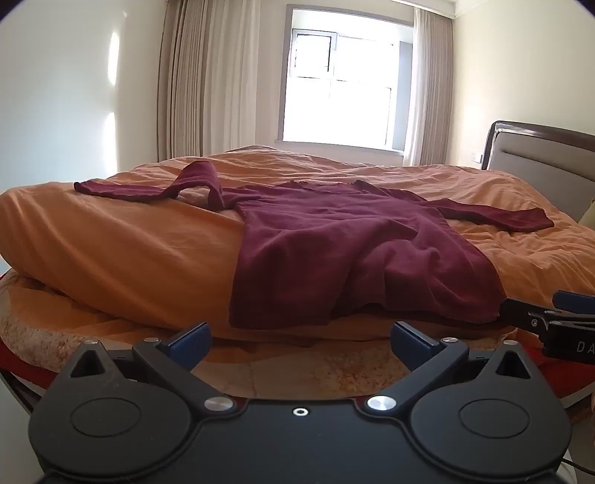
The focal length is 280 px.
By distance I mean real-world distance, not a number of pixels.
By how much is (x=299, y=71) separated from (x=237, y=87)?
110.7cm

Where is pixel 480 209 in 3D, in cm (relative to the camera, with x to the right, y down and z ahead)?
(48.9, -12.7, 64.2)

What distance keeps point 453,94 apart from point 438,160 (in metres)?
0.837

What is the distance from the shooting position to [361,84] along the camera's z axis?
3.208 m

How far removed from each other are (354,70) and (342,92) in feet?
1.250

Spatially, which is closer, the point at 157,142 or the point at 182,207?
the point at 182,207

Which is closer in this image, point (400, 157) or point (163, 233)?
point (163, 233)

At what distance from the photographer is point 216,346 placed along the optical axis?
0.301 meters

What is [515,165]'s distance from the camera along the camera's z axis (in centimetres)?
143.0

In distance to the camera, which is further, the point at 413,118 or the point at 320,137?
the point at 320,137

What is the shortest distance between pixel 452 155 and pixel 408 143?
1.717ft

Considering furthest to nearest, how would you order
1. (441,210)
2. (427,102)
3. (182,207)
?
(427,102) → (441,210) → (182,207)

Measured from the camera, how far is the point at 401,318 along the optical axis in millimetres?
297

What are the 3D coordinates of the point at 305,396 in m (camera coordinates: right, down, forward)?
(0.004, 0.141, 0.255)

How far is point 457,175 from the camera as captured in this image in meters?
0.995

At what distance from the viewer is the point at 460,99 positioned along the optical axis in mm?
2294

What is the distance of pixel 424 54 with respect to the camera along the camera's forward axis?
7.446 feet

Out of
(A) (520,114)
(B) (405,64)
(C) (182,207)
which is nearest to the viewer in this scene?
(C) (182,207)

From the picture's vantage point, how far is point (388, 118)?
11.177ft

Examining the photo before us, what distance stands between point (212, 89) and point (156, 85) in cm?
66.1

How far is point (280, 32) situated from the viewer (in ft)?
7.655

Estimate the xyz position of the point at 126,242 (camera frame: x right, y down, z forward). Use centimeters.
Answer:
(-23.4, -1.8, 32.0)

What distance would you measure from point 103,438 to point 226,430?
0.029 meters
